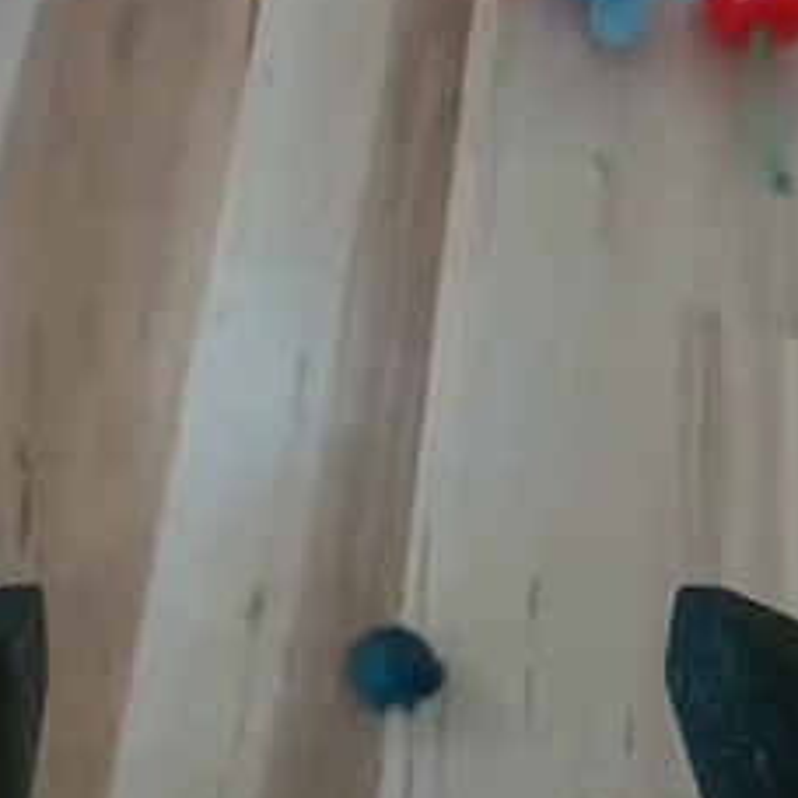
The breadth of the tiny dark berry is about fifteen millimetres.
